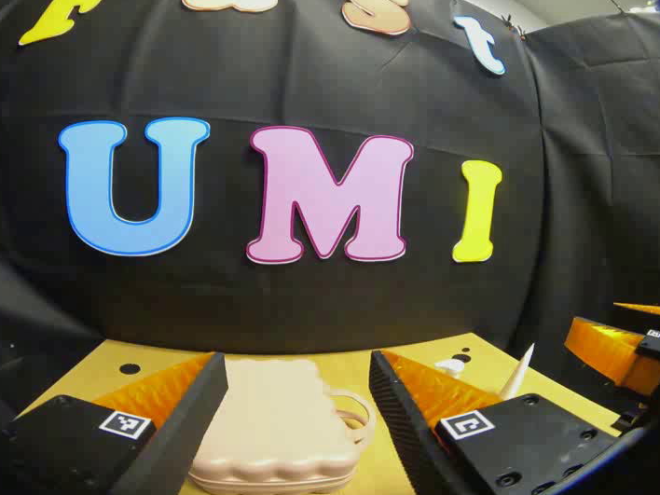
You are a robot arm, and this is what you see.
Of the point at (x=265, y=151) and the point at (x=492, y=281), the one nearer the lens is the point at (x=265, y=151).
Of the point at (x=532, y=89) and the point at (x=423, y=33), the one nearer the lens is the point at (x=423, y=33).
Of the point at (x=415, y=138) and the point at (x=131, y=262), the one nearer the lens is the point at (x=131, y=262).
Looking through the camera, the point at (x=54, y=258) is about 0.502 m away.
